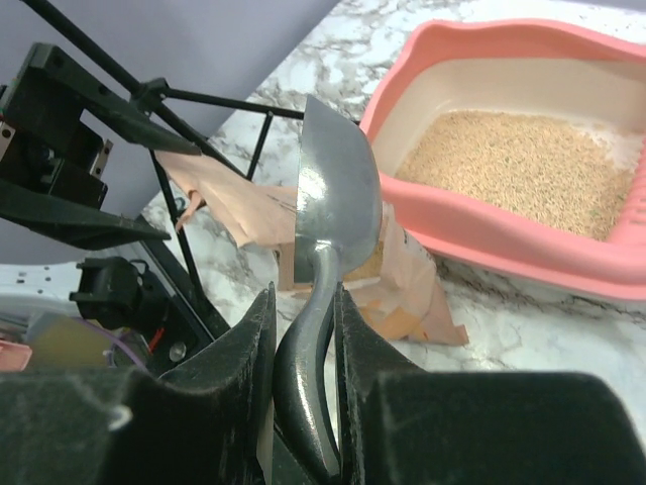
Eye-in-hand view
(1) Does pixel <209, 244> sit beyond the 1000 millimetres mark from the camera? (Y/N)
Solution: N.
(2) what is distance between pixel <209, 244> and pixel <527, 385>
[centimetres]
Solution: 68 centimetres.
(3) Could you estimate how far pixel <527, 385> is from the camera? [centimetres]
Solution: 3 centimetres.
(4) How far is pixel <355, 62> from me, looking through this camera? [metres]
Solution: 0.74 metres.
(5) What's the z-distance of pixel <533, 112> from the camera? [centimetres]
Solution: 53 centimetres.
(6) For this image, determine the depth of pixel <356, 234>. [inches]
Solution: 7 inches.
